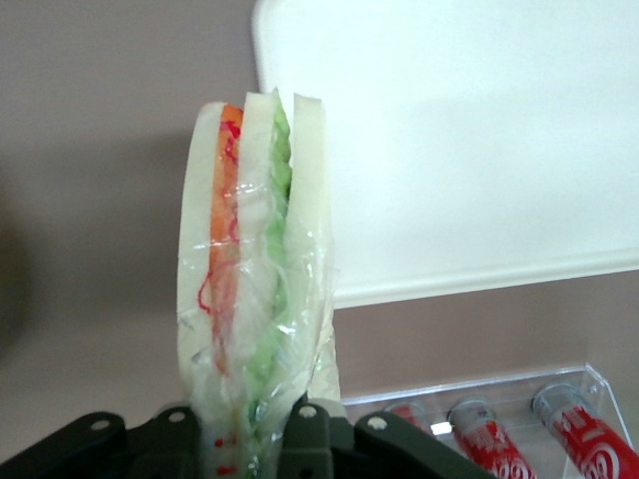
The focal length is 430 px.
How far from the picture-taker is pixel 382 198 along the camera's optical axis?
1.206 feet

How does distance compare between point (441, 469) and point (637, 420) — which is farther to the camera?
point (637, 420)

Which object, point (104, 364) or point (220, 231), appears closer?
point (220, 231)

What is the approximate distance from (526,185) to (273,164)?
1.015 ft

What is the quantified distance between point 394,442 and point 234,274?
0.061 metres

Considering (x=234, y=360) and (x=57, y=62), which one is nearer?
(x=234, y=360)

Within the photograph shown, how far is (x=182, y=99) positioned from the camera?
32.7 centimetres

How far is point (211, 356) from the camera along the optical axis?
118 millimetres

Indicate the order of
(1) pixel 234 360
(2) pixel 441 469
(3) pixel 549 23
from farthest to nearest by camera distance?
(3) pixel 549 23 → (1) pixel 234 360 → (2) pixel 441 469

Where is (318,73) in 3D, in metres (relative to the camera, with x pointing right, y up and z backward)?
(0.000, 0.127, -0.326)

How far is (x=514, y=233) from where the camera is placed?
0.392 meters

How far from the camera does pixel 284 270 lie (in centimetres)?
12.7

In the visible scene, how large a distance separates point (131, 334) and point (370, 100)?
30.1 cm

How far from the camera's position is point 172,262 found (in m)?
0.375

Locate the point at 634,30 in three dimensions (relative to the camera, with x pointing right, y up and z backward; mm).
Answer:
(248, 165, -336)

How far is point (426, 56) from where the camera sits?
1.078 ft

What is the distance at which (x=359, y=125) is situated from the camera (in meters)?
0.343

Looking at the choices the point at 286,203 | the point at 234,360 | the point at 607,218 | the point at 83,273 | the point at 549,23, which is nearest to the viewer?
the point at 234,360

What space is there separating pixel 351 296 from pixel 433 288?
0.257 ft

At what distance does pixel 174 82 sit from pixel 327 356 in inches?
10.46

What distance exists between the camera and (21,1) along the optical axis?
29.4cm

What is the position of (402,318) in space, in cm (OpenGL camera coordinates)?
(8.1, -7.7, -41.9)

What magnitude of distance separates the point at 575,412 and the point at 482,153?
0.931ft
